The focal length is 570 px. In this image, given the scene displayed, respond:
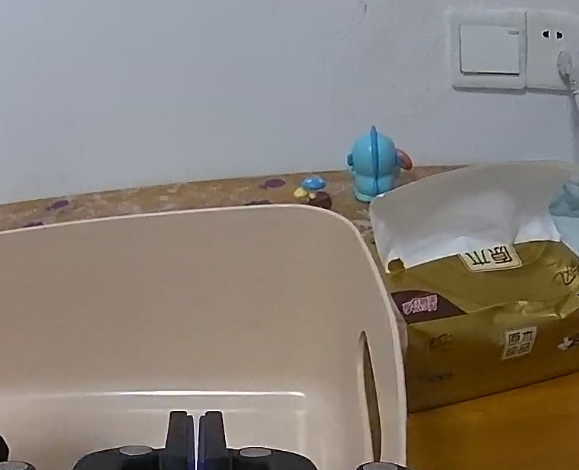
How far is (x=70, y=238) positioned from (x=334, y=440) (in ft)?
0.588

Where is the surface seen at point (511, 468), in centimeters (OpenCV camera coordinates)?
(12.3, 11.9, 27.2)

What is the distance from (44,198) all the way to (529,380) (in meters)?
0.573

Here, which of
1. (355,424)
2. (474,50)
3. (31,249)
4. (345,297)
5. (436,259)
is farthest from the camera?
(474,50)

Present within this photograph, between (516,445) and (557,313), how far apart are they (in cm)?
7.6

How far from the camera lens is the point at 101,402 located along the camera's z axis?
1.085ft

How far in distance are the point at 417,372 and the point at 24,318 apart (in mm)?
230

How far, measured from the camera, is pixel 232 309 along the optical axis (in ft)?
1.021

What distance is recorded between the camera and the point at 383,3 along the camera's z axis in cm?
55.8

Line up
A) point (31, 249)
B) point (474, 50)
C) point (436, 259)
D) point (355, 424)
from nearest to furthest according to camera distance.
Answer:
point (355, 424) < point (31, 249) < point (436, 259) < point (474, 50)

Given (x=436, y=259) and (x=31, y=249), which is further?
(x=436, y=259)

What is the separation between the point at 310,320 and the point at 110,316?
11.4 centimetres

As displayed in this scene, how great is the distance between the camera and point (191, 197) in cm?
61.0

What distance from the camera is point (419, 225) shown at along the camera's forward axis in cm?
31.0

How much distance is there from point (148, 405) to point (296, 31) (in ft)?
1.347

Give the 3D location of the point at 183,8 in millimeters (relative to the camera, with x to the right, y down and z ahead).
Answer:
(-103, -239, 558)

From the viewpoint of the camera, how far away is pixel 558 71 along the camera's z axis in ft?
1.896

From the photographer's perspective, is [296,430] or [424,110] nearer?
[296,430]

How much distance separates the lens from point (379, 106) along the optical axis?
609mm

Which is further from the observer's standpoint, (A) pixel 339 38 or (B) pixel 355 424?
(A) pixel 339 38

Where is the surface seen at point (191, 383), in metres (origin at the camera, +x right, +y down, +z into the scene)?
(-0.058, 0.089, 0.331)

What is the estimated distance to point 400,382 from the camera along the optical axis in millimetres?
170

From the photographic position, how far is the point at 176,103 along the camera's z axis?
607 mm
